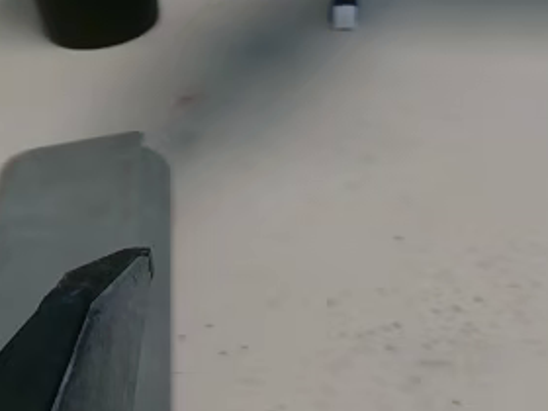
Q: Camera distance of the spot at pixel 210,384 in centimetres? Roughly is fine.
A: 21 cm.
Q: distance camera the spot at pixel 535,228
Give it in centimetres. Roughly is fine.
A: 25 cm.
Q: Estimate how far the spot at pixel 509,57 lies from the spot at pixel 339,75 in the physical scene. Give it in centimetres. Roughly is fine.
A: 8 cm.
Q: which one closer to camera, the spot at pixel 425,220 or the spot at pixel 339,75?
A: The spot at pixel 425,220.
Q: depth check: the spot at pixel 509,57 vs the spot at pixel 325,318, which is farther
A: The spot at pixel 509,57.
